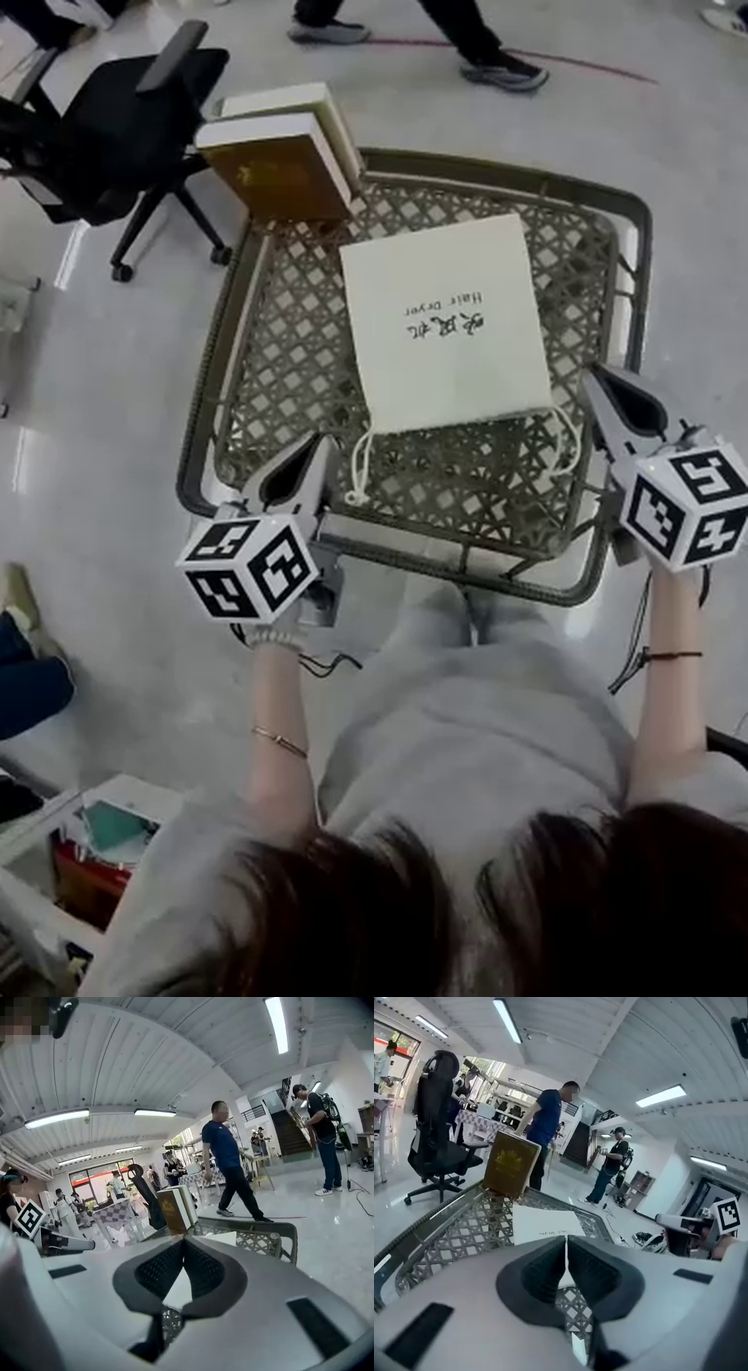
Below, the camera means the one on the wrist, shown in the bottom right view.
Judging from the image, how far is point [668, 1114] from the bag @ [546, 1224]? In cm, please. About 339.6 centimetres apart.
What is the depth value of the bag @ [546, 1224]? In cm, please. Around 40.2 centimetres.
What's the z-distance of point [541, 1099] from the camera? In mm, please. I'd say 1029 millimetres.
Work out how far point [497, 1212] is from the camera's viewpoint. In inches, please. 14.5 inches.
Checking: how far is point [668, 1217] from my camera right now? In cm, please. It's roughly 19.6 centimetres from the lens.
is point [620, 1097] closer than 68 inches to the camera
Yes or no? No.
